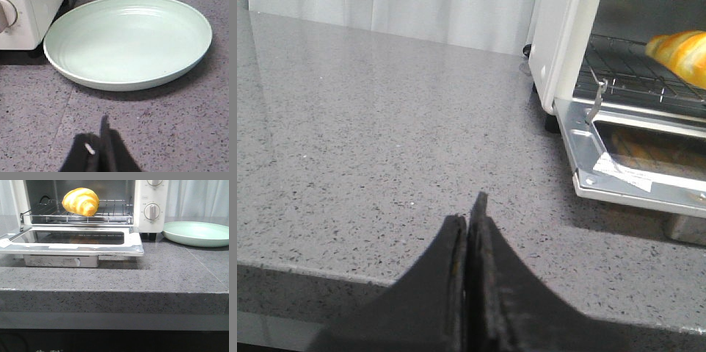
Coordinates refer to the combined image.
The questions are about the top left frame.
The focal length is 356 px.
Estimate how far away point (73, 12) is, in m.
0.479
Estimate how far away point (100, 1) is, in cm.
49.8
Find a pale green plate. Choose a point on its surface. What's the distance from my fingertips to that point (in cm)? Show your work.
Where the fingertips would meet: pixel (100, 159), depth ≈ 11.7 cm
Pale green plate: pixel (180, 52), depth ≈ 41.1 cm
Ahead = object depth - fingertip depth = 41.1 - 11.7 = 29.4 cm
Right of the fingertips ≈ 10.0 cm
Down from the fingertips ≈ -4.4 cm
Distance = √(ahead² + right² + down²) = √(29.4² + 10.0² + (-4.4)²) = 31.4 cm
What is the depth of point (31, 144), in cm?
33.3
